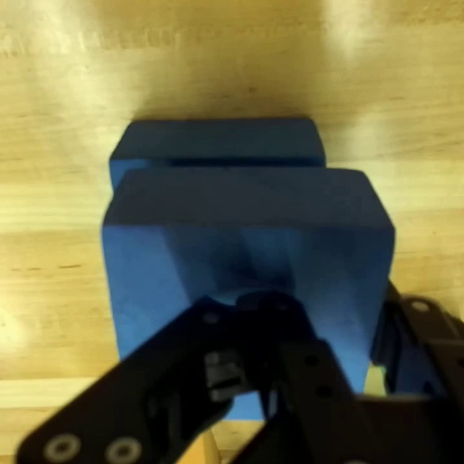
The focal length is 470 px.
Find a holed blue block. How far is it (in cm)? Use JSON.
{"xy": [216, 231], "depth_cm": 12.1}
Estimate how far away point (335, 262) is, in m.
0.125
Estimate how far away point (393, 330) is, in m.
0.134
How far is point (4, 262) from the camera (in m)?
0.230
